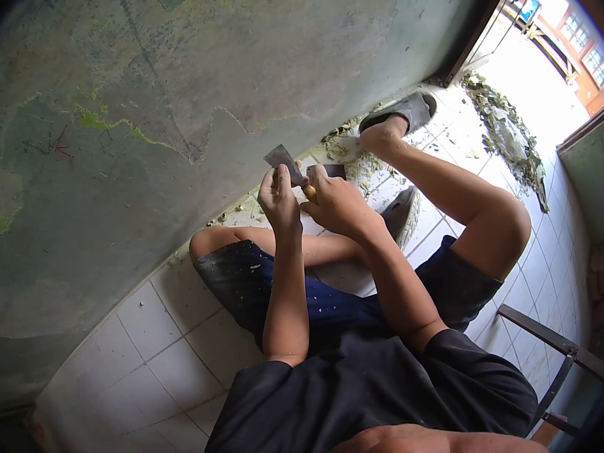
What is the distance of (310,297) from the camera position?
1.644 ft

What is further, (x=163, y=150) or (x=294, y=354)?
(x=294, y=354)

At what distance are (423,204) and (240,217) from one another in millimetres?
555

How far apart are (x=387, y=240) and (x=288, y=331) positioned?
23.6 centimetres

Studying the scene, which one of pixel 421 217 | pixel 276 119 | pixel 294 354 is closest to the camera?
pixel 294 354

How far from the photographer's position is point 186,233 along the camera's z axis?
58.4cm

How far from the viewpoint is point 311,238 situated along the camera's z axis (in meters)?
0.613

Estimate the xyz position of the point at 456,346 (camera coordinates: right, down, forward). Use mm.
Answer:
(224, 170, 246)

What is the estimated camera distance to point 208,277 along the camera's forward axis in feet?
1.558

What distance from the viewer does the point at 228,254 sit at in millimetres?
478

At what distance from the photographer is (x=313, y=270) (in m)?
0.621

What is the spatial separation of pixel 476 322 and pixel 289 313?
0.615 m

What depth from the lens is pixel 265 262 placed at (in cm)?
49.7

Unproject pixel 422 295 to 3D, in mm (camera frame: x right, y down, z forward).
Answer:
(200, 113, 336)

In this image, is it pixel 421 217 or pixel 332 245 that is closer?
pixel 332 245

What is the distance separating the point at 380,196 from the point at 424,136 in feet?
1.039

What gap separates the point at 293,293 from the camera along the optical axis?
1.314 ft

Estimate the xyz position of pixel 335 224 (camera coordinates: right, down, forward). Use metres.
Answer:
(0.048, -0.003, 0.334)

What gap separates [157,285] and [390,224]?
70.1cm

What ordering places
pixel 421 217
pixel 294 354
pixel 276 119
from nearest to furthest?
pixel 294 354 → pixel 276 119 → pixel 421 217

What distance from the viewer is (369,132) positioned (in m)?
0.610

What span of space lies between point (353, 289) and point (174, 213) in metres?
0.489

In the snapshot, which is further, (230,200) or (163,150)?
(230,200)
